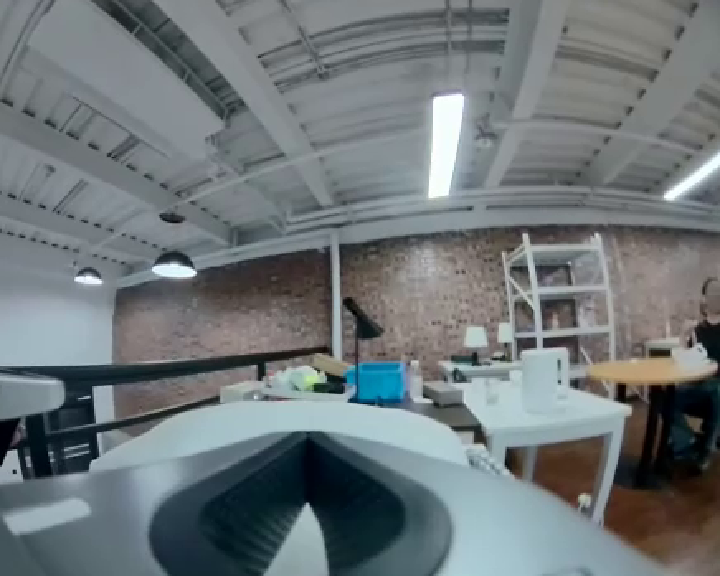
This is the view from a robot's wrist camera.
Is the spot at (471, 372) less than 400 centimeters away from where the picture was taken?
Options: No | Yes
Yes
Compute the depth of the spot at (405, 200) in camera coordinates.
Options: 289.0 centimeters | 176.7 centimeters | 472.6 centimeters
289.0 centimeters
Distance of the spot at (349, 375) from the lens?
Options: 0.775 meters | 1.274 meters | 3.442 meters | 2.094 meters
1.274 meters
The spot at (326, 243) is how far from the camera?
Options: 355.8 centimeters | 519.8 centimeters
355.8 centimeters
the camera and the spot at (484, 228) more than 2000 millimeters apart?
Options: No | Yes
Yes
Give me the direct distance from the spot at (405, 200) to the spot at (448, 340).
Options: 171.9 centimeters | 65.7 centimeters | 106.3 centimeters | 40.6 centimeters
171.9 centimeters
